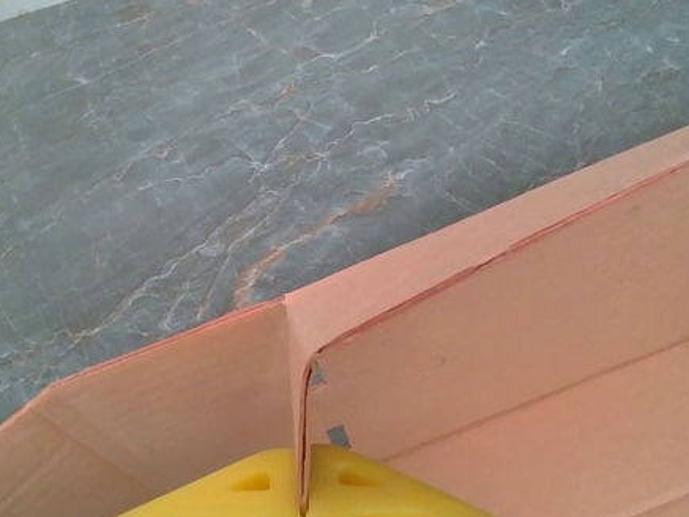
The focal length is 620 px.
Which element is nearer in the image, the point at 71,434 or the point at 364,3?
the point at 71,434

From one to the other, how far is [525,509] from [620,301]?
0.059 metres

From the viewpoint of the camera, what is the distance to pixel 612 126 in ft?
0.847

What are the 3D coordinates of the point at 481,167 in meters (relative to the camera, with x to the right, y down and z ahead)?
(0.055, -0.037, 0.255)

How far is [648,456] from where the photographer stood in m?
0.165

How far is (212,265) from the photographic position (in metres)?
0.246

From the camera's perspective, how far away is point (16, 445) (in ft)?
0.327

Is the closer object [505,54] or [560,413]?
[560,413]

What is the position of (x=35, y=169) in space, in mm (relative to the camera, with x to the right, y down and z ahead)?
(-156, -45, 300)

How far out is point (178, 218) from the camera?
0.868 ft

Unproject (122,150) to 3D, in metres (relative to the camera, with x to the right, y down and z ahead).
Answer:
(-0.110, -0.053, 0.299)

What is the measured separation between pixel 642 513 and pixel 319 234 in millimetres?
142

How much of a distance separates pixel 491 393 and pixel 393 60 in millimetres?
196

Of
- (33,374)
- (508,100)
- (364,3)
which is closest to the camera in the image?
(33,374)

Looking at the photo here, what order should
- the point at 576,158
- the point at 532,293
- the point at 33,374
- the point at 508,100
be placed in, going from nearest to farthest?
the point at 532,293
the point at 33,374
the point at 576,158
the point at 508,100

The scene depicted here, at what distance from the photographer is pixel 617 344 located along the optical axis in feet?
0.542

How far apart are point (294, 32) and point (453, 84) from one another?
10.0 centimetres

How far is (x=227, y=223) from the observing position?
25.8 centimetres

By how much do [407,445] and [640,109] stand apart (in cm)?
17.8

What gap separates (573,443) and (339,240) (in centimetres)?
11.2

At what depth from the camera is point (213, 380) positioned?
0.367ft

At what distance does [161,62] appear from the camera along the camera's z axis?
13.39 inches

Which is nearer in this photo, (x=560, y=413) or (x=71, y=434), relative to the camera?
(x=71, y=434)
